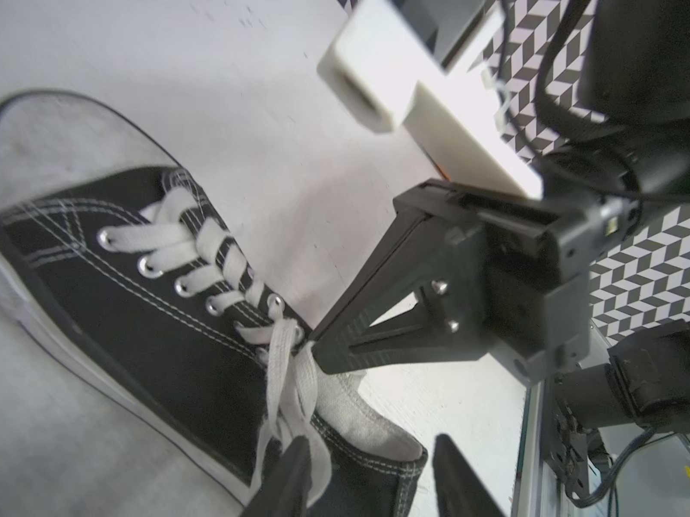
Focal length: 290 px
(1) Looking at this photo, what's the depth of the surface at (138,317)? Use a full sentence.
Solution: The surface at (138,317) sits 12.5 cm from the camera.
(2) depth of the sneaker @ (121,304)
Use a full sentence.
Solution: The sneaker @ (121,304) sits 12.3 cm from the camera.
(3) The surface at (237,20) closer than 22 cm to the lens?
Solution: no
